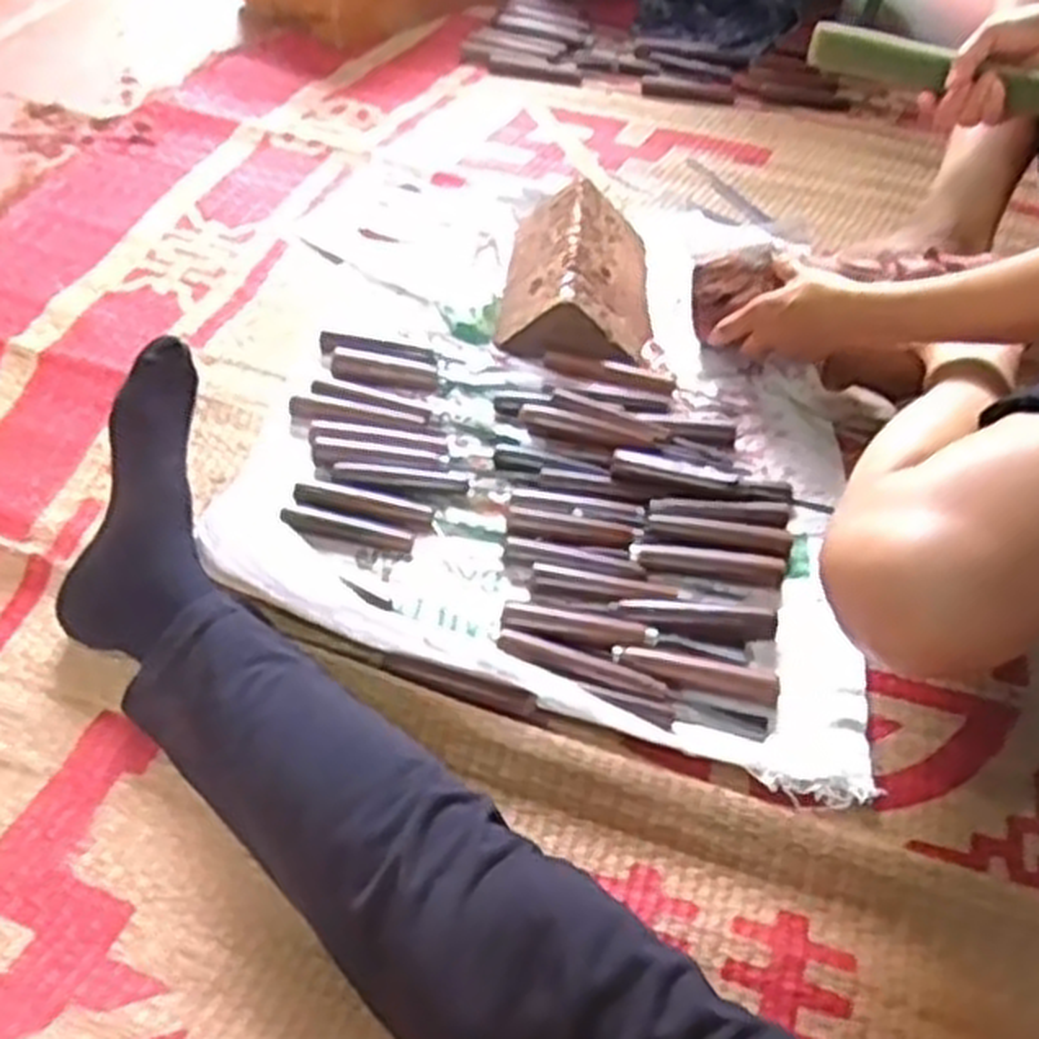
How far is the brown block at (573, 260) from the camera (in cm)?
100.8
